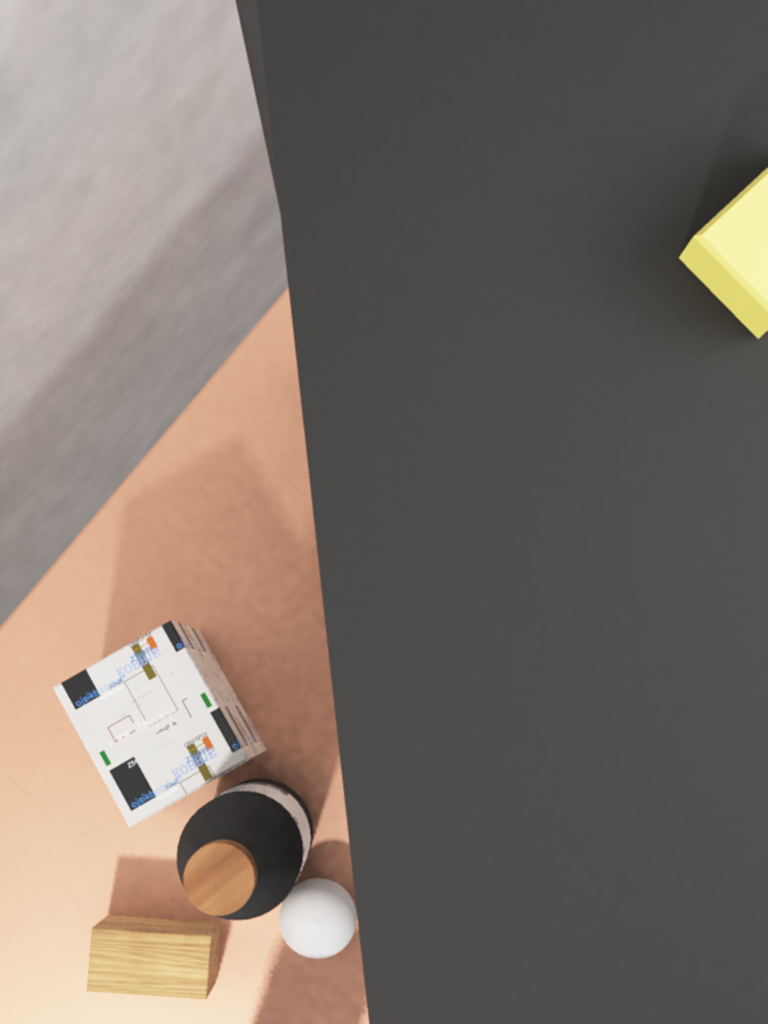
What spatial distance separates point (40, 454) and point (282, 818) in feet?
2.554

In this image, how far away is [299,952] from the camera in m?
0.858

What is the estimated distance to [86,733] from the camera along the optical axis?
2.554ft

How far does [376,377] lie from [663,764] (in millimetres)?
107

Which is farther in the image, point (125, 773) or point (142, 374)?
point (142, 374)

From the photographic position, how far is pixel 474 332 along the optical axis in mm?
356

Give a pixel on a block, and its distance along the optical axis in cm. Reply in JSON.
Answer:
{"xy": [153, 957], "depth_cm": 83.9}

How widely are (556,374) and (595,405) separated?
1.1 cm

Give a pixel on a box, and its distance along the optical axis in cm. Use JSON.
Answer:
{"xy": [159, 720], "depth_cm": 77.9}

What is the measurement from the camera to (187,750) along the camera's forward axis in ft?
2.551

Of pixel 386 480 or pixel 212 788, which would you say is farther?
pixel 212 788

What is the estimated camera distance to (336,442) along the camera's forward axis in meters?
0.353

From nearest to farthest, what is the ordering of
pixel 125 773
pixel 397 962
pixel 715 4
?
pixel 397 962 < pixel 715 4 < pixel 125 773

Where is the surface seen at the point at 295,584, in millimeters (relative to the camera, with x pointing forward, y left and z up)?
(911, 51, -42)

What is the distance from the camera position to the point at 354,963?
887 millimetres

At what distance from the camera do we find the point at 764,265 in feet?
1.110

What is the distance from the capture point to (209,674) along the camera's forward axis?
822mm

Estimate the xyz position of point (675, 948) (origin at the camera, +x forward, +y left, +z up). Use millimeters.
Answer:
(341, -63, -94)

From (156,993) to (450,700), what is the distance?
21.71 inches
